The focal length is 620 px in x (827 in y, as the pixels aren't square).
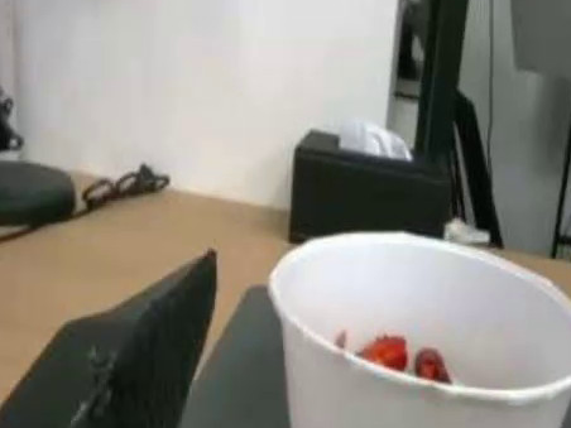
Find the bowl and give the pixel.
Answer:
[430, 378]

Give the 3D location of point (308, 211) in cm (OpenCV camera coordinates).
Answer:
(3.3, -0.3, 80.2)

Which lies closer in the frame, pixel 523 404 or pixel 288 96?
pixel 523 404

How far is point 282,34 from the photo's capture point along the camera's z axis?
0.905m

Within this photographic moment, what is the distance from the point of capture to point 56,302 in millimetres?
633

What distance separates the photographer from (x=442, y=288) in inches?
20.93

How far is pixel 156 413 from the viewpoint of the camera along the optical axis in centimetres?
10.9

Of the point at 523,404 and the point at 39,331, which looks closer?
the point at 523,404

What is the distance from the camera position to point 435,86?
100.2 cm

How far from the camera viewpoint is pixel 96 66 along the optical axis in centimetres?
96.5

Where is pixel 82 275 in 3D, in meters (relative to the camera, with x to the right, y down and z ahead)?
(-0.207, 0.050, 0.692)

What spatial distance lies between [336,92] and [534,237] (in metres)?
2.332

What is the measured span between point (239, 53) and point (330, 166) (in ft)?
0.715

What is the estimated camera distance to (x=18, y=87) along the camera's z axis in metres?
0.995

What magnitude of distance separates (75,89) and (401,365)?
0.647 metres

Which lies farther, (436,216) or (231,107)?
(231,107)

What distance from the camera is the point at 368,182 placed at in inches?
30.80

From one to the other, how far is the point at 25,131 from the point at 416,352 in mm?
702
